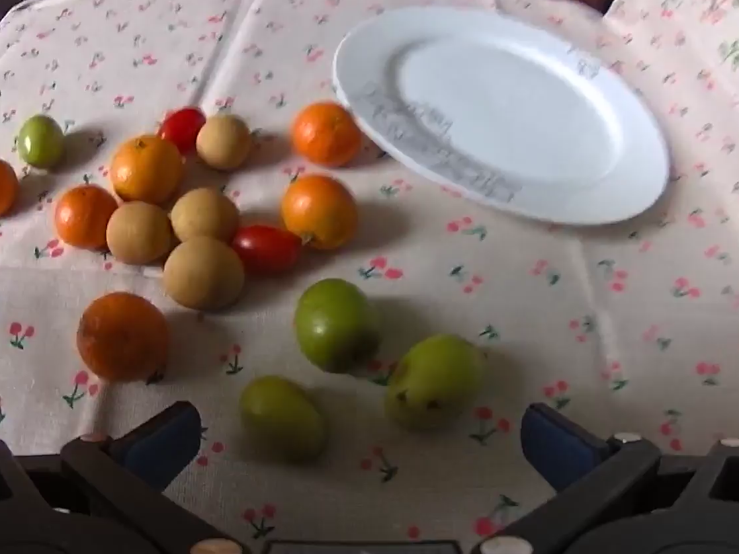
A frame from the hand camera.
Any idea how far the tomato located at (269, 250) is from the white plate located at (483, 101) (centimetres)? 16 cm.
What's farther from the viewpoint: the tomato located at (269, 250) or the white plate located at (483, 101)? The white plate.
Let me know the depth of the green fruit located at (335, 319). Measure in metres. 0.16 m.
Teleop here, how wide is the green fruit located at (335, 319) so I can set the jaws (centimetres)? 3 cm.
